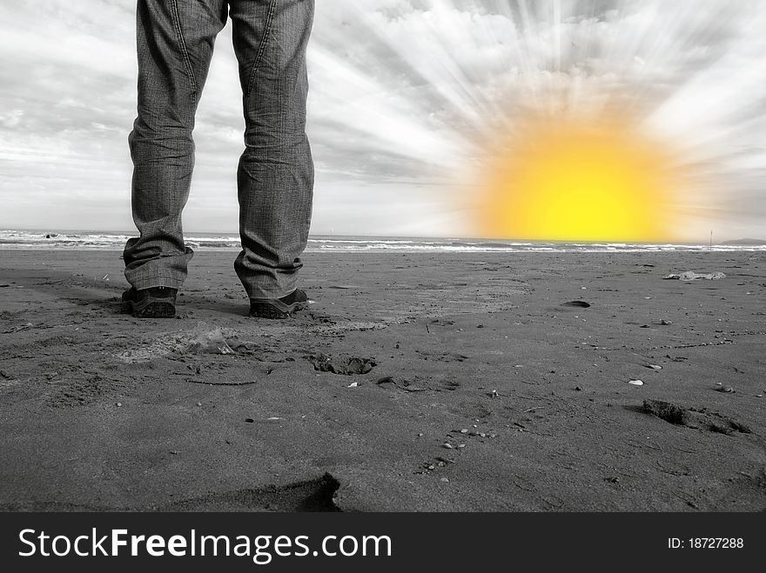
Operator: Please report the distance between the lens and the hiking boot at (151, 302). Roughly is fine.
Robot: 6 feet
